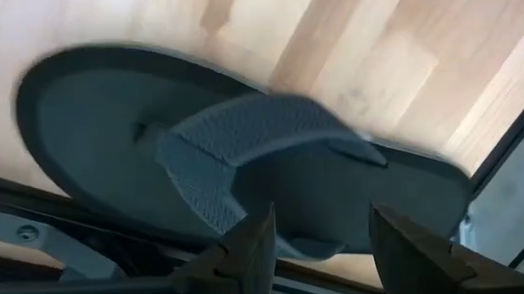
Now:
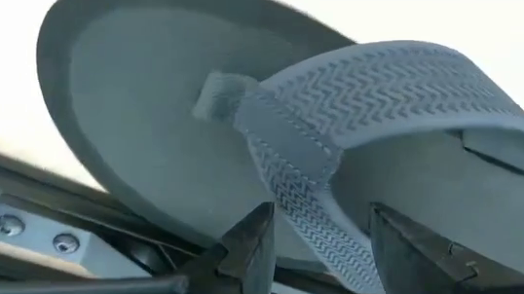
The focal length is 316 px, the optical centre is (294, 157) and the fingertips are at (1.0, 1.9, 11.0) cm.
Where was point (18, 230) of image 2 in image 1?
out of view
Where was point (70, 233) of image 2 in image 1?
[31, 225]
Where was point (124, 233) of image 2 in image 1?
[77, 224]
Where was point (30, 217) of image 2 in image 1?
out of view
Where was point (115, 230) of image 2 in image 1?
[69, 222]
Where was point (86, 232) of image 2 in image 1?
[44, 224]
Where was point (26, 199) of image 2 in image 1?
out of view
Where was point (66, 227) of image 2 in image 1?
[27, 221]
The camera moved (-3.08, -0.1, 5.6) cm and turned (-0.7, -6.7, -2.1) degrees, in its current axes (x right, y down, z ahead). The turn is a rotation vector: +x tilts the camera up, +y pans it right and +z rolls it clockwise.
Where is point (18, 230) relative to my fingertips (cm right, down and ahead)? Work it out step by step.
Same point in image 1: out of view, so can't triangulate
Estimated depth ≈ 12.1 cm
Right of the camera = (x - centre x) * depth / focal length = (18 - 294) * 12.1 / 316 = -10.6 cm
Down from the camera = (y - centre y) * depth / focal length = (230 - 157) * 12.1 / 316 = 2.8 cm
Offset = (right, down, depth) - fingertips = (-10.6, 2.8, 12.1) - (1.0, 1.9, 11.0) = (-11.6, 0.9, 1.1) cm
Is that point where the fingertips would close? no
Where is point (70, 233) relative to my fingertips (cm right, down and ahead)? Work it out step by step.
Same point in image 1: (31, 225)
Lens distortion: small
Corrected for the turn = (31, 225) rotated by (0.7, 6.7, 2.1) degrees = (87, 207)
Shift in y = 207 - 233 = -26 px
Pixels from centre = 207 - 157 = 50 px
Depth = (focal length * move down - pixels from centre * move ahead) / shift = (316 * (-0.1) - 50 * 5.6) / (-26) = (-31.6 - 280) / (-26) = -311.6 / (-26) = 12.0 cm
Right of the camera = (x - centre x) * depth / focal length = (70 - 294) * 12.0 / 316 = -8.5 cm
Down from the camera = (y - centre y) * depth / focal length = (233 - 157) * 12.0 / 316 = 2.9 cm
Offset = (right, down, depth) - fingertips = (-8.5, 2.9, 12.0) - (1.0, 1.9, 11.0) = (-9.5, 1.0, 1.0) cm
Is that point where the fingertips would close? no
